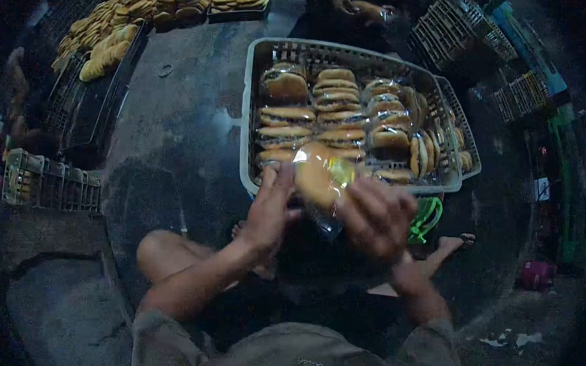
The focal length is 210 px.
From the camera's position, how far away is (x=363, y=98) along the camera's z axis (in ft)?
1.753

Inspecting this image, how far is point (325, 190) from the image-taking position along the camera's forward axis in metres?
0.245

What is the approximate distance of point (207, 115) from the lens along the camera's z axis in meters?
0.789

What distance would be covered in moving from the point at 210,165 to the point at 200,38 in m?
0.754

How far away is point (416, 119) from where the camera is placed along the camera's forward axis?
523 millimetres

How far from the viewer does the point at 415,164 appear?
50.2cm

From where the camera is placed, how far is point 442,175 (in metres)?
0.479

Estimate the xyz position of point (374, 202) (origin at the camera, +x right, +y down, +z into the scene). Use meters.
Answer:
(0.092, 0.021, 0.216)

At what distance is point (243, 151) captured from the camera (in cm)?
38.1

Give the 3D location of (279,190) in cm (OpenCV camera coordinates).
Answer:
(-1.6, 0.8, 23.2)

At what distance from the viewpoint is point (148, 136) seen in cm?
74.4

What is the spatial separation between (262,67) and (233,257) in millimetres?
462

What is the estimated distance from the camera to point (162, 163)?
28.85 inches

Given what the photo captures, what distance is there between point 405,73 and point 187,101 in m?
0.872

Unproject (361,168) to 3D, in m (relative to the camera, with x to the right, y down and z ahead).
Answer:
(0.168, -0.036, 0.484)
